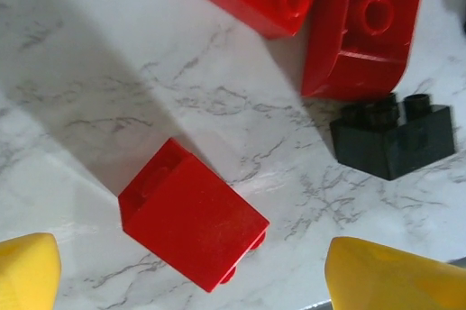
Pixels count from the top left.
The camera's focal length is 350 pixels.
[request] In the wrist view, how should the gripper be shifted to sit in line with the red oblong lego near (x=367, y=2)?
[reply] right by 61 mm; up by 55 mm
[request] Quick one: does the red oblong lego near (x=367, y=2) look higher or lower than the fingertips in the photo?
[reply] higher
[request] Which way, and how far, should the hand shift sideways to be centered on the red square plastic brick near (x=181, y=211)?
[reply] left by 4 mm
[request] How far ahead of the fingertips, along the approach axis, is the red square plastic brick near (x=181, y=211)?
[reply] approx. 16 mm
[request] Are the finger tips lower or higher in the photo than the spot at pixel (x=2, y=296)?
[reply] higher
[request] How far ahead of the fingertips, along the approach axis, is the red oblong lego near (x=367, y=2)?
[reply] approx. 65 mm
